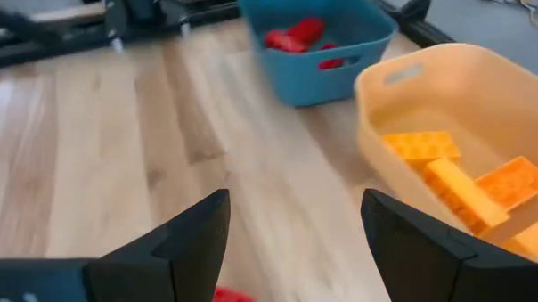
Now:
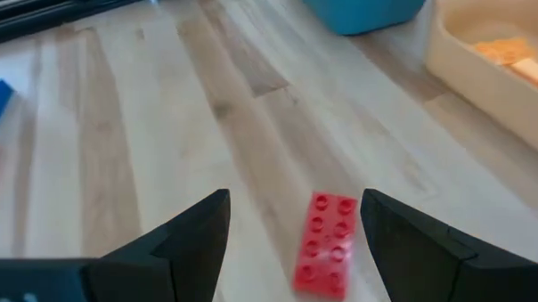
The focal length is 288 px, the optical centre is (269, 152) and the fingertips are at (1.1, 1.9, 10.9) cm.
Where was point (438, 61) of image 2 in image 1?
[362, 151]
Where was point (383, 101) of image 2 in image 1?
[313, 181]
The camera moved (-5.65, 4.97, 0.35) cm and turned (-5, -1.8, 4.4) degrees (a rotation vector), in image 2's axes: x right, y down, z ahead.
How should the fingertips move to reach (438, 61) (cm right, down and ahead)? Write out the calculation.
Match in image 1: (362, 151)
Lens distortion: small
Corrected for the turn = (362, 151) rotated by (5, 1.8, -4.4) degrees = (371, 118)
Parallax in x = 371 - 438 = -67 px
Pixels from centre = 371 - 269 = 102 px
Depth = (focal length × move right - pixels from centre × move ahead) / parallax = (288 × (-5.65) - 102 × 0.35) / (-67) = (-1627.2 - 35.7) / (-67) = -1662.9 / (-67) = 24.8 cm
Right of the camera ≈ 14.6 cm
Down from the camera ≈ -8.0 cm
Offset = (right, down, depth) - fingertips = (14.6, -8.0, 24.8) - (1.1, 1.9, 10.9) = (13.5, -9.9, 13.9) cm
Between the fingers? no
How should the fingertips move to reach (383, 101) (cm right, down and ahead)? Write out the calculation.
Match in image 1: (313, 181)
Lens distortion: small
Corrected for the turn = (313, 181) rotated by (5, 1.8, -4.4) degrees = (323, 152)
Parallax in x = 323 - 383 = -60 px
Pixels from centre = 323 - 269 = 54 px
Depth = (focal length × move right - pixels from centre × move ahead) / parallax = (288 × (-5.65) - 54 × 0.35) / (-60) = (-1627.2 - 18.9) / (-60) = -1646.1 / (-60) = 27.4 cm
Right of the camera = (x - centre x) × depth / focal length = (383 - 269) × 27.4 / 288 = 10.8 cm
Down from the camera = (y - centre y) × depth / focal length = (101 - 152) × 27.4 / 288 = -4.9 cm
Offset = (right, down, depth) - fingertips = (10.8, -4.9, 27.4) - (1.1, 1.9, 10.9) = (9.7, -6.8, 16.5) cm
Between the fingers? no
